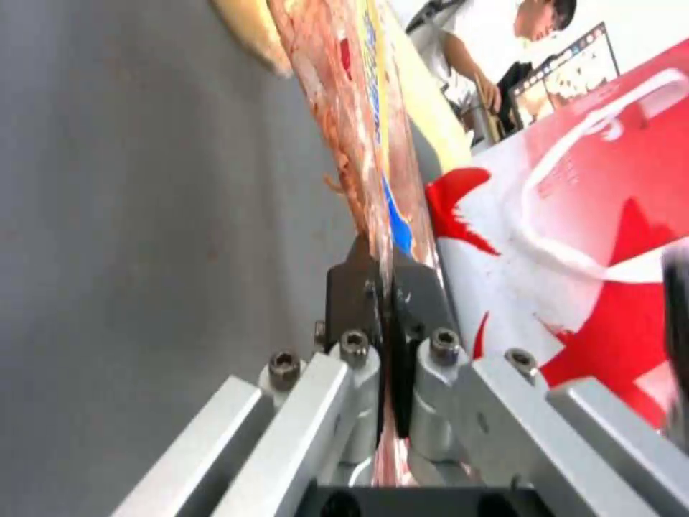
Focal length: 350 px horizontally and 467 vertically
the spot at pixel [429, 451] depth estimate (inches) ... 4.1
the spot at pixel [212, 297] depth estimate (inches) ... 5.9
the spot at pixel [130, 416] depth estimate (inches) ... 4.4
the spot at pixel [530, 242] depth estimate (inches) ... 13.2
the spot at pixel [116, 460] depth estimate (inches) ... 4.2
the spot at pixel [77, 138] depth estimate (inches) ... 4.9
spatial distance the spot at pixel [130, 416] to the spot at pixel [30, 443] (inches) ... 1.0
